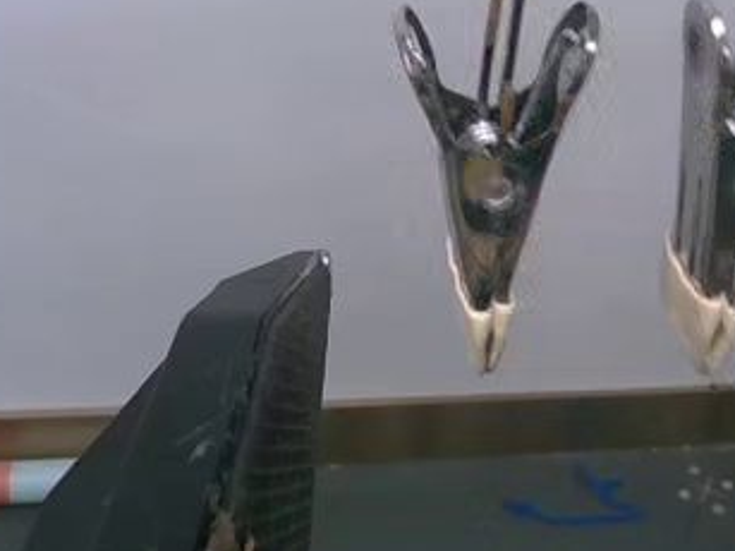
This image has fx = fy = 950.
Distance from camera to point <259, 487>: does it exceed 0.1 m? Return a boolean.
false

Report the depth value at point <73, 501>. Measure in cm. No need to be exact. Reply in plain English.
Point <73, 501> sits 7 cm from the camera.

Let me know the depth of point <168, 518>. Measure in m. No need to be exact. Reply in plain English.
From the viewpoint of this photo, point <168, 518> is 0.06 m away.

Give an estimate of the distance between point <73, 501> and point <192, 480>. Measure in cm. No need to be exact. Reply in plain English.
The straight-line distance between point <73, 501> and point <192, 480> is 1 cm.

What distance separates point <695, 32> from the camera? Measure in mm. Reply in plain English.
From the viewpoint of this photo, point <695, 32> is 190 mm away.

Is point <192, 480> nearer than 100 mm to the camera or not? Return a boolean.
true

